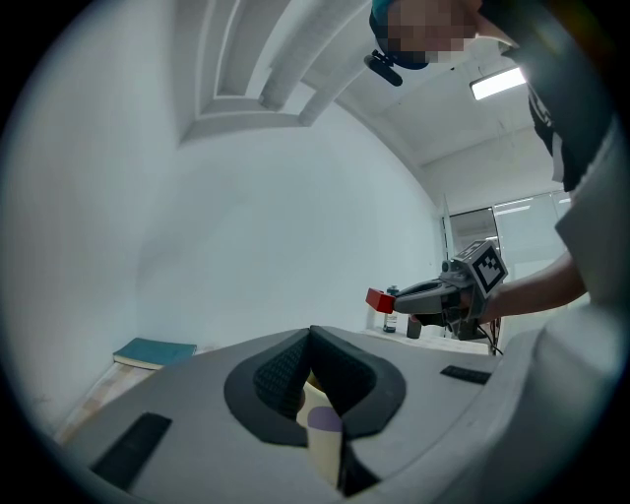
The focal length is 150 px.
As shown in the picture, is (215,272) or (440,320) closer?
(440,320)

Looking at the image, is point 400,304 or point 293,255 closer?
point 400,304

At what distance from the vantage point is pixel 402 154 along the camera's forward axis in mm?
2079

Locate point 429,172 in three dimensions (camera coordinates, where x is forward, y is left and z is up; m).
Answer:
(2.665, -2.581, 1.810)

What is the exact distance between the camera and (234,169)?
1.664 ft

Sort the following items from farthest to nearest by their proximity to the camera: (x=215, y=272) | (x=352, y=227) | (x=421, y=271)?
(x=421, y=271)
(x=352, y=227)
(x=215, y=272)

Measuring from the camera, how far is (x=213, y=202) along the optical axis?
1.502 feet

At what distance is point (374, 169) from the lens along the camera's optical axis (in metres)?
1.089

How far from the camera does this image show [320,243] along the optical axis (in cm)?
70.0

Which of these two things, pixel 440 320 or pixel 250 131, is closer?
pixel 440 320

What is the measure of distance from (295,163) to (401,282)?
115.5 centimetres

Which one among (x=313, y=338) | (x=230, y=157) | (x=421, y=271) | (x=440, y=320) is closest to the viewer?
(x=313, y=338)

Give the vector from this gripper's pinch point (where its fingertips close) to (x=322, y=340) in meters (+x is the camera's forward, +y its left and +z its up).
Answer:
(-0.029, 0.004, 0.001)

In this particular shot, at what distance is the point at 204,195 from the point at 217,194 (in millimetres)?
47

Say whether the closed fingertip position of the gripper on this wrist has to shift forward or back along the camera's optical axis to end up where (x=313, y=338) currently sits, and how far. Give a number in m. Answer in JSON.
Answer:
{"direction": "back", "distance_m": 0.020}

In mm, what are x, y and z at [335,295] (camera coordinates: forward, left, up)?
(715, -93, -218)

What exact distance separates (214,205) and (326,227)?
19.64 inches

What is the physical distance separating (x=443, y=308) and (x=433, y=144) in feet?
11.832

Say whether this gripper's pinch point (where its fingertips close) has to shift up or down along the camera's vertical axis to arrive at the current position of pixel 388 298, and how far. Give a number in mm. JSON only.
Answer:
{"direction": "down", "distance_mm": 27}

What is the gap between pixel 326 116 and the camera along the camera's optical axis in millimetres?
850

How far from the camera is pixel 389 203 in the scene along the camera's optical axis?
1148 mm

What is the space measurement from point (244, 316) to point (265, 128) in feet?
2.799

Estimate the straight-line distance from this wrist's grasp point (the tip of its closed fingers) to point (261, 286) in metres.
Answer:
0.474

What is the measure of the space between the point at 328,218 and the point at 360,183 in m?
0.432

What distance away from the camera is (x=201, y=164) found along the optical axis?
1.425ft

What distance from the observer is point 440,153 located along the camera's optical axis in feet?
7.359

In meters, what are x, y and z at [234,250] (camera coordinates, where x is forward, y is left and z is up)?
(0.489, 0.290, 0.005)
